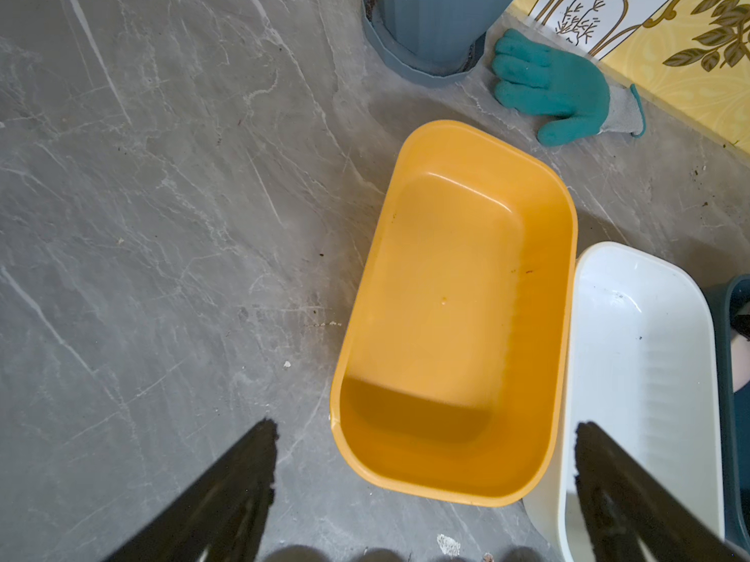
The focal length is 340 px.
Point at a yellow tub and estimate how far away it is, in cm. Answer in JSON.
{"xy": [450, 368], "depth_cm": 29.1}
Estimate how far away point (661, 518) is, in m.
0.061
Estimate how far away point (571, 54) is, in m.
0.409
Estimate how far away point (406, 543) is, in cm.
25.5
